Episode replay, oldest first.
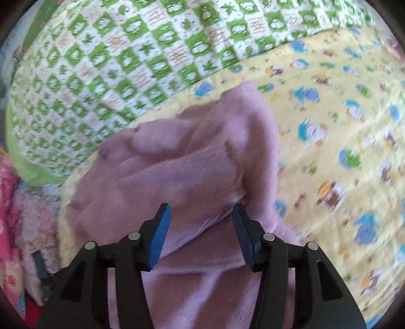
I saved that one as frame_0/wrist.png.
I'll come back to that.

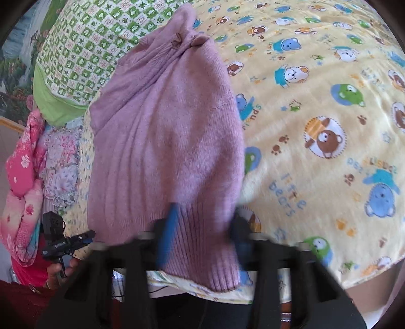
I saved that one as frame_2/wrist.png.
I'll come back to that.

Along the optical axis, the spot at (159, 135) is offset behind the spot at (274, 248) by 5.1 in.
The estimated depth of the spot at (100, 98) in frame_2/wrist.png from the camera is 16.7 in.
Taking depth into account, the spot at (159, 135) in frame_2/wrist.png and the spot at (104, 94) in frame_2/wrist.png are 15.7 in apart.
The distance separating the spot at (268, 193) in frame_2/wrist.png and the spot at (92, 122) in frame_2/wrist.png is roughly 22.4 in.
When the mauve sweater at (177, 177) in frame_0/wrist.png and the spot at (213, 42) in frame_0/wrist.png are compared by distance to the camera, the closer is the mauve sweater at (177, 177) in frame_0/wrist.png.
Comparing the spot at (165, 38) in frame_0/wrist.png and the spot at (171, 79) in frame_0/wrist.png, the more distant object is the spot at (171, 79) in frame_0/wrist.png.
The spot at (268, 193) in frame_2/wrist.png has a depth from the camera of 3.9 in.
